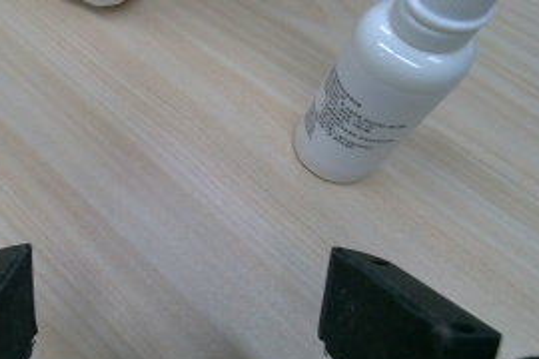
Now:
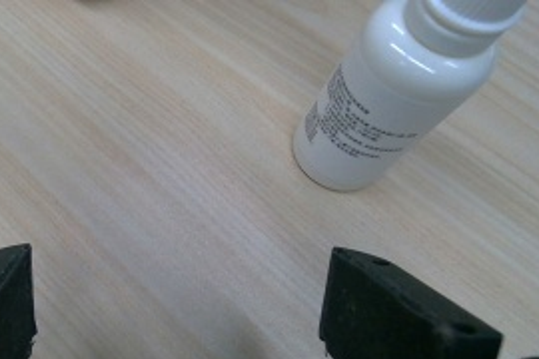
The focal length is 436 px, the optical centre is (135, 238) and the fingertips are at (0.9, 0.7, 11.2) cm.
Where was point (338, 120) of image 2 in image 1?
[334, 114]
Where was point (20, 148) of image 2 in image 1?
[42, 145]
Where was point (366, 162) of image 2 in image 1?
[361, 154]
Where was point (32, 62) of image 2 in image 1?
[53, 68]
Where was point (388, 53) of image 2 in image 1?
[376, 51]
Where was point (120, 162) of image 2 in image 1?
[134, 157]
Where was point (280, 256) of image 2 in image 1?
[282, 242]
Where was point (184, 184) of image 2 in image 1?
[193, 177]
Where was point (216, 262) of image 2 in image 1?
[223, 247]
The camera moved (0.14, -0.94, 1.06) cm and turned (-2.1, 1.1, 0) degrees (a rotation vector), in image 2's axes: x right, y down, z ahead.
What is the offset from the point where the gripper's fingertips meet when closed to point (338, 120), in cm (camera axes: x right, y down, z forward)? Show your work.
Match in image 1: (334, 114)
Lens distortion: small
Without the rotation = (334, 114) rotated by (2.1, -1.1, 0) degrees = (326, 98)
Shift in y = 98 - 120 = -22 px
Pixels from centre = 98 - 238 = -140 px
Depth = (focal length · move down - pixels from centre · move ahead) / shift = (436 · (-0.94) - (-140) · 1.06) / (-22) = (-409.84 - (-148.4)) / (-22) = -261.44 / (-22) = 11.9 cm
Right of the camera = (x - centre x) · depth / focal length = (338 - 135) · 11.9 / 436 = 5.5 cm
Down from the camera = (y - centre y) · depth / focal length = (120 - 238) · 11.9 / 436 = -3.2 cm
From the fingertips = (right, down, depth) - fingertips = (5.5, -3.2, 11.9) - (0.9, 0.7, 11.2) = (4.6, -3.9, 0.7) cm
Between the fingers? no
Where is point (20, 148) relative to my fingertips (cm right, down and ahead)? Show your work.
Match in image 1: (42, 145)
Lens distortion: small
Without the rotation = (42, 145) rotated by (2.1, -1.1, 0) degrees = (32, 128)
Shift in y = 128 - 148 = -20 px
Pixels from centre = 128 - 238 = -110 px
Depth = (focal length · move down - pixels from centre · move ahead) / shift = (436 · (-0.94) - (-110) · 1.06) / (-20) = (-409.84 - (-116.6)) / (-20) = -293.24 / (-20) = 14.7 cm
Right of the camera = (x - centre x) · depth / focal length = (20 - 135) · 14.7 / 436 = -3.9 cm
Down from the camera = (y - centre y) · depth / focal length = (148 - 238) · 14.7 / 436 = -3.0 cm
From the fingertips = (right, down, depth) - fingertips = (-3.9, -3.0, 14.7) - (0.9, 0.7, 11.2) = (-4.8, -3.7, 3.5) cm
Between the fingers? no
